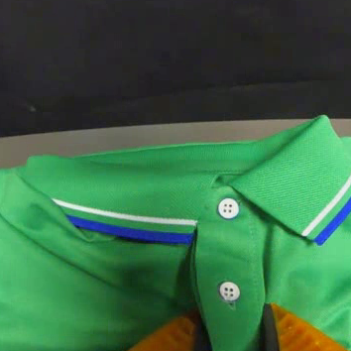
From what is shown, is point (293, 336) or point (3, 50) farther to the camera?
point (3, 50)

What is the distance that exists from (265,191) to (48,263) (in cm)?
12.4

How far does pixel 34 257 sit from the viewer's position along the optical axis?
163 millimetres

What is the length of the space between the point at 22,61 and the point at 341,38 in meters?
0.692

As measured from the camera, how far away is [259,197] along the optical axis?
15.6 centimetres

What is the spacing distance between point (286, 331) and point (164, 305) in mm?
62

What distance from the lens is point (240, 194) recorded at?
6.27 inches

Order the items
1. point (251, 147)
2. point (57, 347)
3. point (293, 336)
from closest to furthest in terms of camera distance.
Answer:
point (293, 336), point (57, 347), point (251, 147)

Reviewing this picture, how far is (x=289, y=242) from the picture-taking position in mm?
151

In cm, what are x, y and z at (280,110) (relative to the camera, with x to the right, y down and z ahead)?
(25.9, -19.1, 77.6)

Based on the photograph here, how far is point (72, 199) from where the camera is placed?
17.0cm

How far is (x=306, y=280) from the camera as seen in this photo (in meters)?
0.140

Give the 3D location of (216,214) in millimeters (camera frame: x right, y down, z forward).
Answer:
(20, 22, 156)

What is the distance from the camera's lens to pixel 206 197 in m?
0.160

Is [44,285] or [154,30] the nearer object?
[44,285]

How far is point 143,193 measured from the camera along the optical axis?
167 mm

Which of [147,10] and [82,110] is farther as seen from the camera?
[82,110]

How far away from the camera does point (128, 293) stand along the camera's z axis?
5.99 inches

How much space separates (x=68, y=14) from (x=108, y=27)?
87 mm

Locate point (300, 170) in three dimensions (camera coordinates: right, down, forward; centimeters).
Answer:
(6.4, -0.3, 15.8)

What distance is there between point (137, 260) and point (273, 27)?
0.606 metres

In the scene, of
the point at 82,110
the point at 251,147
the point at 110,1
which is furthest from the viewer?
the point at 82,110

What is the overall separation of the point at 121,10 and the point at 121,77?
7.02 inches
